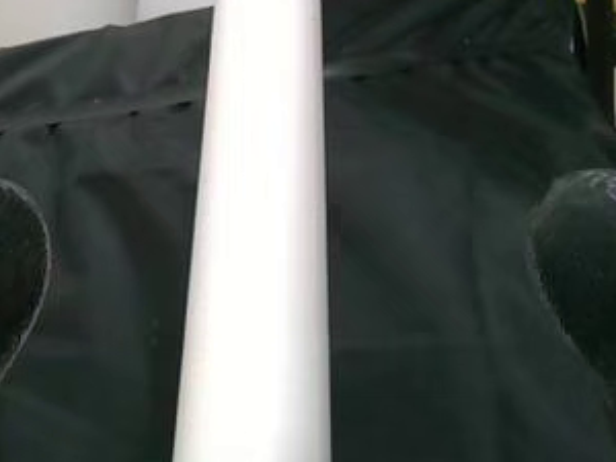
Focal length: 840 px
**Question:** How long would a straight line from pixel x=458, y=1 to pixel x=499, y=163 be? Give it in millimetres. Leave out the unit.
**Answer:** 168

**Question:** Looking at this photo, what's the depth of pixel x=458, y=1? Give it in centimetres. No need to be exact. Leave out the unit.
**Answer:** 50

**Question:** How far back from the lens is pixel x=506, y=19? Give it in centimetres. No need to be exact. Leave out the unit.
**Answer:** 47

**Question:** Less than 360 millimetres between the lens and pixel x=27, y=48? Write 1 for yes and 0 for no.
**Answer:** 0

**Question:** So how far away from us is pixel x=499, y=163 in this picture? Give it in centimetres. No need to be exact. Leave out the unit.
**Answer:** 37

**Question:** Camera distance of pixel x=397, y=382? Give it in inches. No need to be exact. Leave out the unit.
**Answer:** 11

